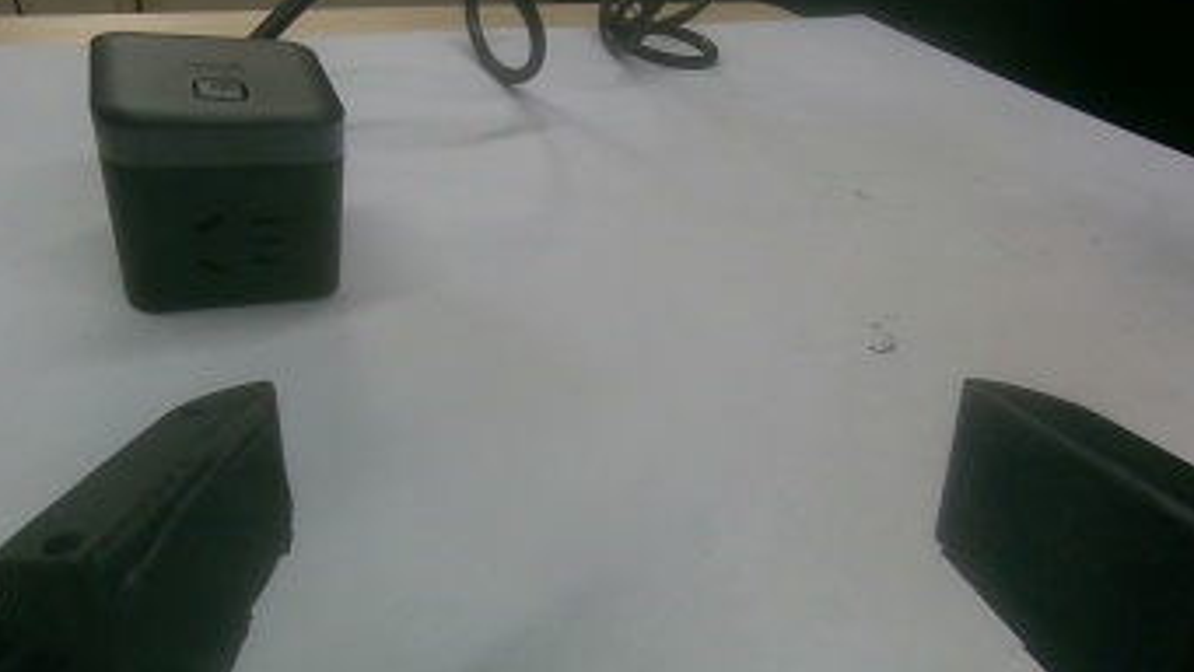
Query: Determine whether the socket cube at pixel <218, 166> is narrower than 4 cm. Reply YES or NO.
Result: NO
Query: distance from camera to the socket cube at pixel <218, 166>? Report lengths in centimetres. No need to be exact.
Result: 19 cm
